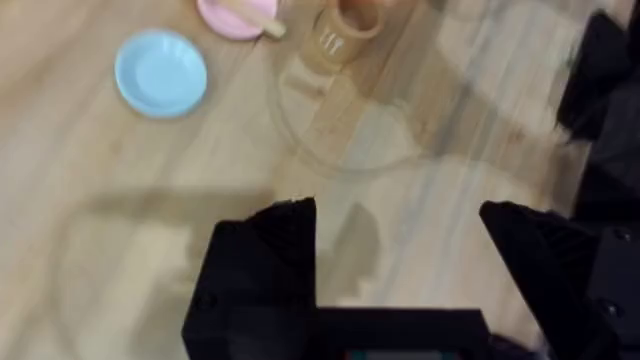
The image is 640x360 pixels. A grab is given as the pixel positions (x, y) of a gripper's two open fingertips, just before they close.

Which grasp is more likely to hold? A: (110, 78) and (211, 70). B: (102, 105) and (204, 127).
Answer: A

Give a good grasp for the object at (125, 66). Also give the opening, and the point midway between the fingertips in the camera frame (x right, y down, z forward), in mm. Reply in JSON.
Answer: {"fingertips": [[112, 86], [211, 71]], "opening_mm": 90, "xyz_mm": [-146, -101, 348]}

